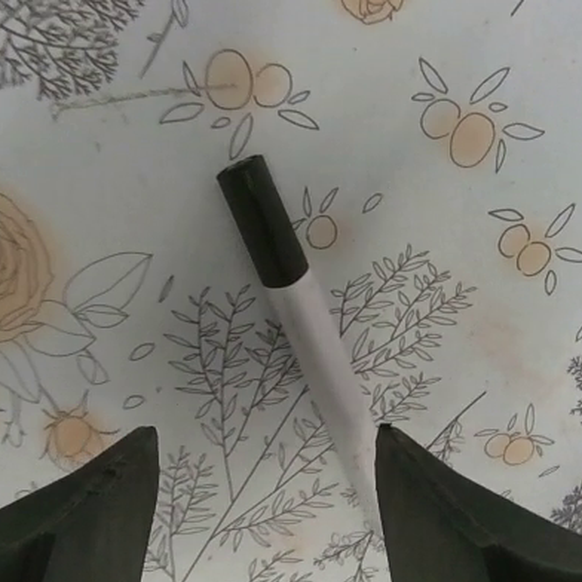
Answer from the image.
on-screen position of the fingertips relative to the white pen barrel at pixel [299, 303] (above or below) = Below.
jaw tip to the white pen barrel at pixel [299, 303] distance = 4 cm.
